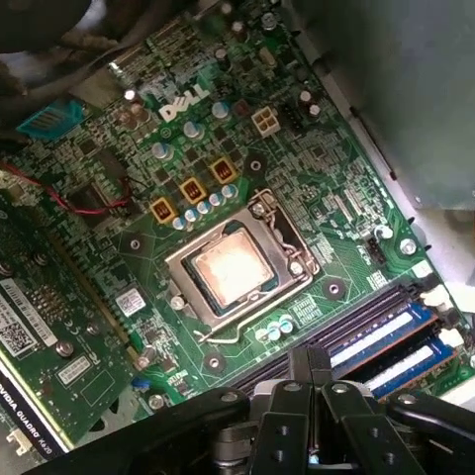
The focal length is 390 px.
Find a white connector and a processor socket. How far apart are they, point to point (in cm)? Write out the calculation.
White connector: pixel (265, 119), depth: about 18.4 cm
Processor socket: pixel (251, 261), depth: about 19.8 cm
Difference in the image plane: about 6.8 cm
Depth difference = 19.8 - 18.4 = 1.4 cm
Straight-line distance = sqrt(difference in the image plane^2 + depth difference^2) = sqrt(6.8^2 + 1.4^2) = 6.9 cm
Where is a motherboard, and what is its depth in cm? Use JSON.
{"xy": [247, 237], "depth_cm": 19.7}
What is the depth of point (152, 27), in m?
0.144
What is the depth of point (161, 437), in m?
0.087
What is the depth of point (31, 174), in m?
0.202
